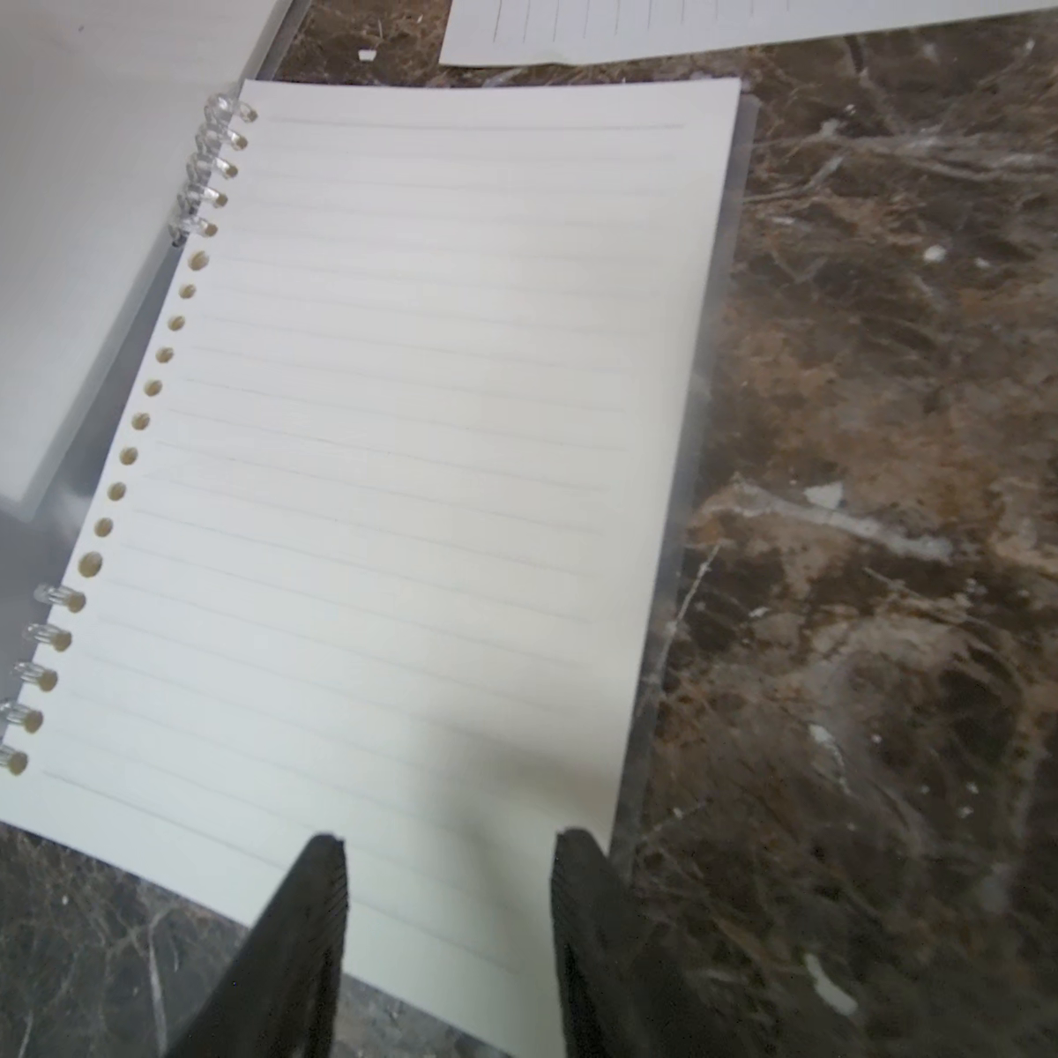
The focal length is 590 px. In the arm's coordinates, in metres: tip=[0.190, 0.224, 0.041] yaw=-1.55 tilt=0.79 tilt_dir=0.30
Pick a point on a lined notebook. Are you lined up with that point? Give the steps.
Lined notebook: at (366, 556)
Going straight down, the gripper lands at: (491, 830)
Gap right in the image ≈ -0.029 m
Gap up in the image ≈ 0.056 m
Image right, in the arm's axes = (cos(yaw), sin(yaw)) = (cos(-1.55), sin(-1.55)) = (0.021, -1.000)
Image up, in the arm's axes = (-sin(yaw), cos(yaw)) = (1.000, 0.021)
Move = gap right × image right + gap up × image up = -0.029 × (0.021, -1.000) + 0.056 × (1.000, 0.021) = (0.055, 0.030) m
Goal = tip + move = (0.190, 0.224) + (0.055, 0.030) = (0.245, 0.254) m
Length of the move = √(0.055² + 0.030²) = 0.063 m
Lined up (within 0.02 m)? 0.063 ≥ 0.02, so no
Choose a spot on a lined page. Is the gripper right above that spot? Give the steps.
Lined page: at (566, 38)
Going straight down, the gripper lands at: (491, 830)
Gap right in the image ≈ 0.025 m
Gap up in the image ≈ 0.197 m
Image right, in the arm's axes = (cos(yaw), sin(yaw)) = (cos(-1.55), sin(-1.55)) = (0.021, -1.000)
Image up, in the arm's axes = (-sin(yaw), cos(yaw)) = (1.000, 0.021)
Move = gap right × image right + gap up × image up = 0.025 × (0.021, -1.000) + 0.197 × (1.000, 0.021) = (0.198, -0.021) m
Goal = tip + move = (0.190, 0.224) + (0.198, -0.021) = (0.388, 0.203) m
Length of the move = √(0.198² + (-0.021)²) = 0.199 m
Lined up (within 0.02 m)? 0.199 ≥ 0.02, so no
